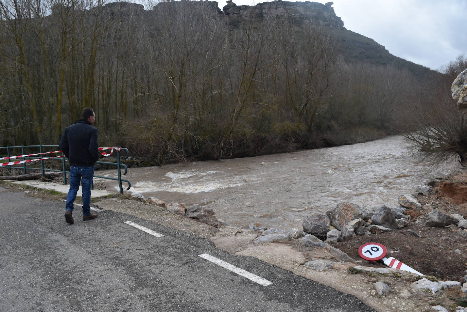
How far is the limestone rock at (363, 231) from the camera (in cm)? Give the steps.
Opposite edges: (355, 234), (370, 232)
Actual span ≈ 31.9 cm
Span in the image = √((370 - 355)² + (234 - 232)²) = 15 px
Focal length ≈ 340 px
Distance = focal length × actual span / span in the image = 340 × 31.9 / 15 = 723.1 cm
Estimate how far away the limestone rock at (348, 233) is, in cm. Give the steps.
Opposite edges: (341, 234), (355, 234)
Actual span ≈ 30.4 cm
Span in the image = 355 - 341 = 14 px
Distance = focal length × actual span / span in the image = 340 × 30.4 / 14 = 738.3 cm
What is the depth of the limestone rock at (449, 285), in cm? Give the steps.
Opposite edges: (439, 285), (460, 283)
Actual span ≈ 23.3 cm
Span in the image = √((460 - 439)² + (285 - 283)²) = 21 px
Distance = focal length × actual span / span in the image = 340 × 23.3 / 21 = 377.2 cm
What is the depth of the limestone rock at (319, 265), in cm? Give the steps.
Opposite edges: (304, 263), (332, 266)
Actual span ≈ 34.9 cm
Span in the image = √((332 - 304)² + (266 - 263)²) = 28 px
Distance = focal length × actual span / span in the image = 340 × 34.9 / 28 = 423.8 cm
